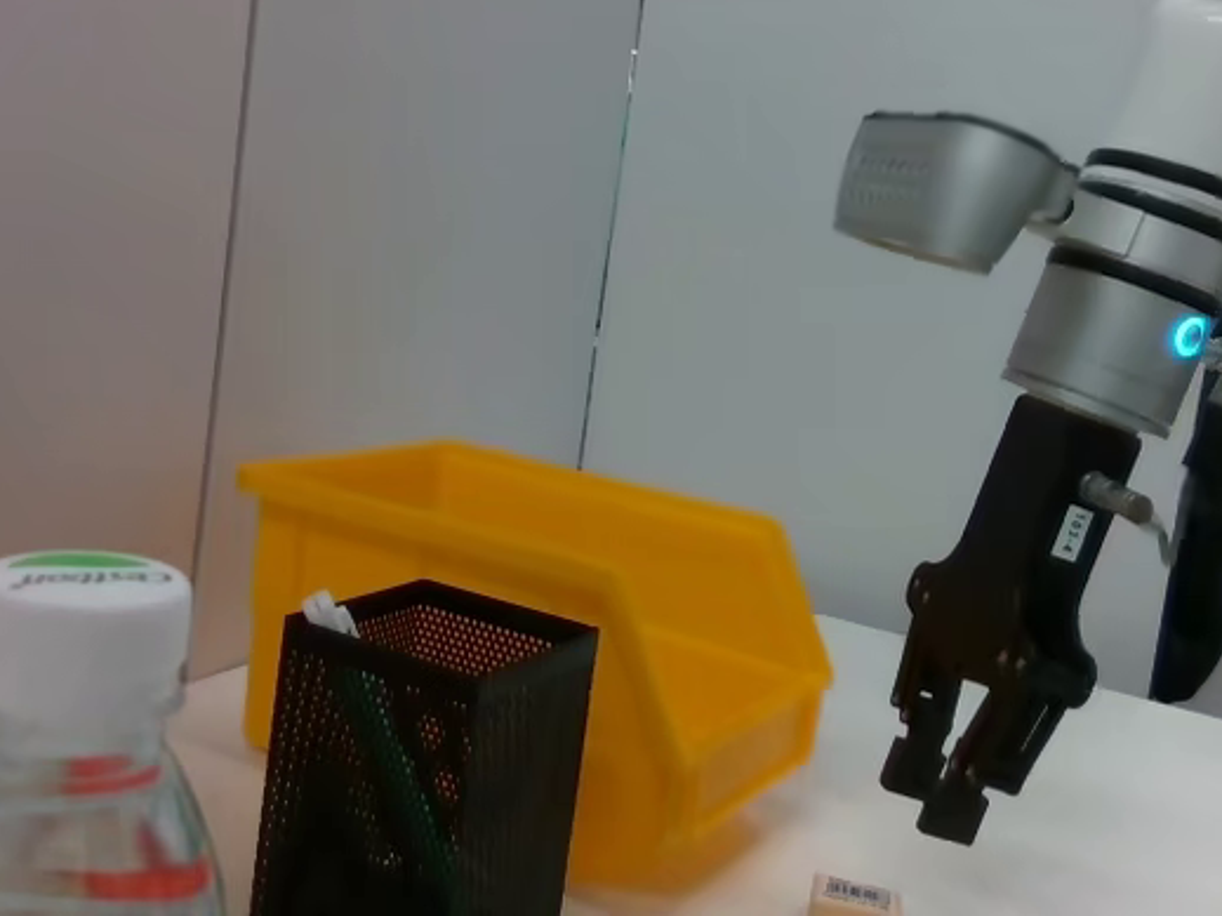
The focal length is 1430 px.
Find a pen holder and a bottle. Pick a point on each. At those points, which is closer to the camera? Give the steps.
Pen holder: at (427, 733), depth ~ 41.0 cm
Bottle: at (67, 811), depth ~ 21.5 cm
Compare the depths: 21.5 < 41.0
Closer: bottle
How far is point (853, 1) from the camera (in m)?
0.943
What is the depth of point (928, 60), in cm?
93.1
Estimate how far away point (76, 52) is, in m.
0.551
